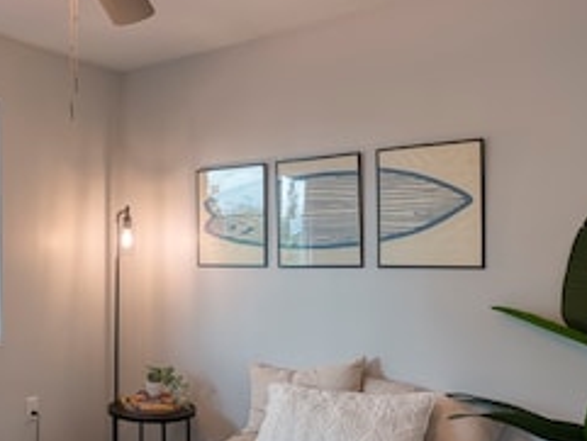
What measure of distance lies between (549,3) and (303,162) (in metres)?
1.14

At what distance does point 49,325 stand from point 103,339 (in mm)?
423

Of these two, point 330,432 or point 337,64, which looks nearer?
point 330,432

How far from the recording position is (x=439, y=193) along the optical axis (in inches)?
124

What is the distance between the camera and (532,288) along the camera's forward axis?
3.00 metres

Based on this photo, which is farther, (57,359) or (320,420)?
(57,359)

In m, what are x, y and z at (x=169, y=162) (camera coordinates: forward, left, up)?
(3.81, 0.72, 0.33)

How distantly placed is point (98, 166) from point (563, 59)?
2.28m

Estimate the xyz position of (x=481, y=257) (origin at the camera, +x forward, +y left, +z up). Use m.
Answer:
(3.07, -0.71, -0.16)

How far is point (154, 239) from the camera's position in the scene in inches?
150

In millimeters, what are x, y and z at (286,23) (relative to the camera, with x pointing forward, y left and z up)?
(3389, 69, 942)

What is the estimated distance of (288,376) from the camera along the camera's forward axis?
3.23 metres

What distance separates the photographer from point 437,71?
3.19 metres

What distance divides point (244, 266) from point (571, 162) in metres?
1.47

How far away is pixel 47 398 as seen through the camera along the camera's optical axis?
3419 millimetres

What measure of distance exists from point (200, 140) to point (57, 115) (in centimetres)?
80

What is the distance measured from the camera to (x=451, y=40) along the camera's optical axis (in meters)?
3.17

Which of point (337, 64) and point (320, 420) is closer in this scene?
point (320, 420)

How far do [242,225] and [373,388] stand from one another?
1.04 metres

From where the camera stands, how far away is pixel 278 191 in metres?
3.50

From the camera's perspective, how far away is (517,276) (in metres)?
3.02
